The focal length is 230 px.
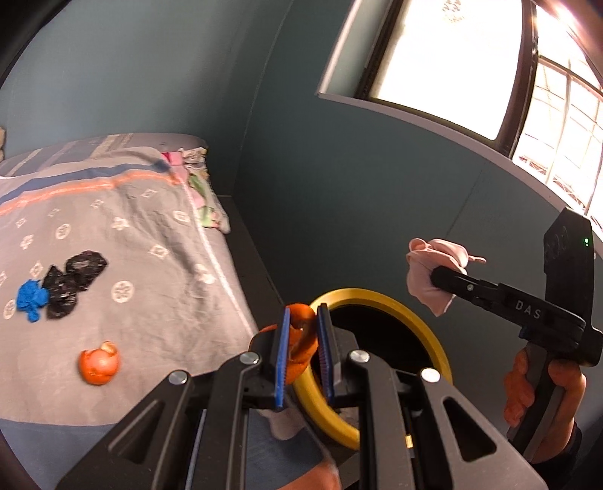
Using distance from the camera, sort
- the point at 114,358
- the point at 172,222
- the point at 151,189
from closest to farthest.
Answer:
the point at 114,358, the point at 172,222, the point at 151,189

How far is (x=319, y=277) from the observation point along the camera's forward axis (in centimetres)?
80.5

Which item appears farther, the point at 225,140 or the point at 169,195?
the point at 225,140

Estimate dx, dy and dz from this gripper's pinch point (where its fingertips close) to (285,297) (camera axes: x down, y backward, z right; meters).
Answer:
(0.148, -0.894, -0.072)

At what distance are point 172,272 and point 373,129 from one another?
599 millimetres

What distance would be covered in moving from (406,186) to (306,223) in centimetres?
43.1

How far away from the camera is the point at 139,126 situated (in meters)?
1.045

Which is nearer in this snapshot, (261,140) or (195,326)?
(195,326)

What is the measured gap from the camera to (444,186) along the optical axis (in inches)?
15.79

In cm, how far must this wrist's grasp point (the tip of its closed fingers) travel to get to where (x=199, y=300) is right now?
26.9

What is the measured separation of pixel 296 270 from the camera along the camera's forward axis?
935 mm

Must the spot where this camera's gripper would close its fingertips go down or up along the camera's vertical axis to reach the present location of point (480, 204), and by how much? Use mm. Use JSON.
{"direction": "up", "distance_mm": 133}

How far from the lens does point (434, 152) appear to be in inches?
16.07

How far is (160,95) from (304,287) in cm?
144.5

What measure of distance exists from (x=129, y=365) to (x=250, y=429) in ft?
0.587

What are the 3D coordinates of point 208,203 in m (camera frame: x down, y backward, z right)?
(-0.144, -0.591, -0.254)

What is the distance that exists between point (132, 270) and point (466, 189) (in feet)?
2.136

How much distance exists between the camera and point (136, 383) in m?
0.206

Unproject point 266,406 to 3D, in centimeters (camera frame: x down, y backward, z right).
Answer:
(4.9, -6.4, -1.2)

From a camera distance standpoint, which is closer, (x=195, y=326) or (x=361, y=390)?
(x=361, y=390)

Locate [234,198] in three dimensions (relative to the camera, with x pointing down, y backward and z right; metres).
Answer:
(-0.427, -1.642, -0.496)

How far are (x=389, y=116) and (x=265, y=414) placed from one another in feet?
2.216

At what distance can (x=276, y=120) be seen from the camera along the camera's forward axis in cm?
103.9

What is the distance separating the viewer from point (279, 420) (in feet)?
0.777

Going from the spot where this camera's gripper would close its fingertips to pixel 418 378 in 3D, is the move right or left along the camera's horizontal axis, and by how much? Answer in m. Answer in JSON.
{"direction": "right", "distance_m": 0.041}

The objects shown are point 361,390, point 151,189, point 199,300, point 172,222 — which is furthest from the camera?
point 151,189

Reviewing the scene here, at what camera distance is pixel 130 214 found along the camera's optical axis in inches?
16.70
